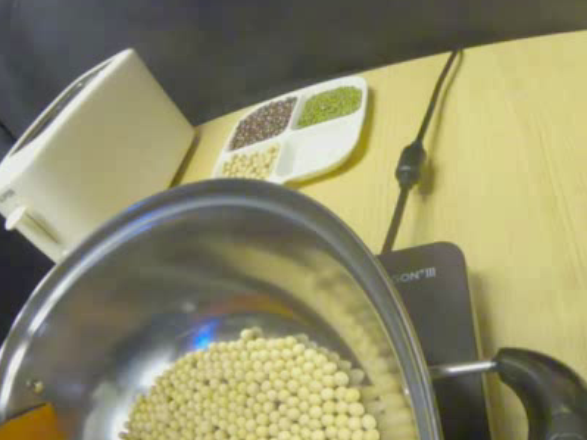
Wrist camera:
does point column 443, row 13 exceed 30cm in distance from the camera
(A) No
(B) Yes
-> B
What is the distance between the camera and point column 470, row 140?
(A) 36cm
(B) 77cm
-> A
How far away does point column 461, row 33 sit from the point where this was shot?
(A) 84cm
(B) 44cm
(C) 305cm
(D) 160cm
-> B
